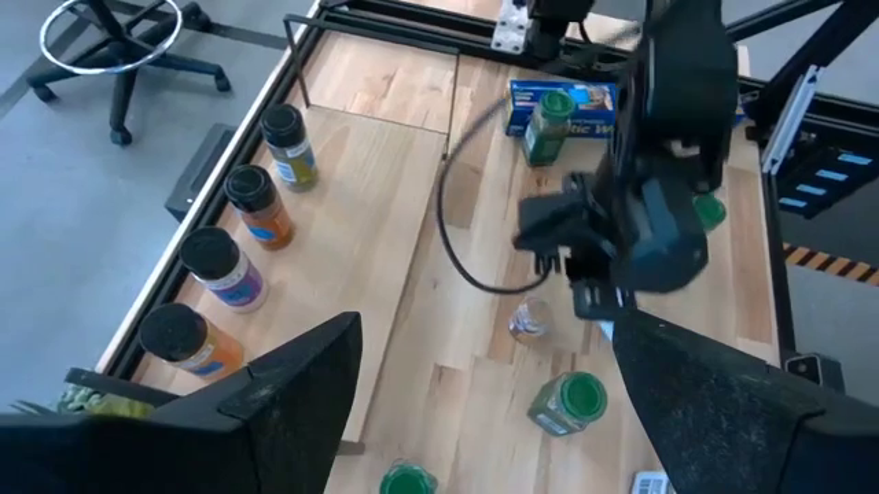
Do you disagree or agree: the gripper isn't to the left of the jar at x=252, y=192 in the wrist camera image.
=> Agree
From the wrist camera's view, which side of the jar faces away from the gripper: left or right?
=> Left
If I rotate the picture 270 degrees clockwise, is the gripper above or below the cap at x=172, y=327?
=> Above
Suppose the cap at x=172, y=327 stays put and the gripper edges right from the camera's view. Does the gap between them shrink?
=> No
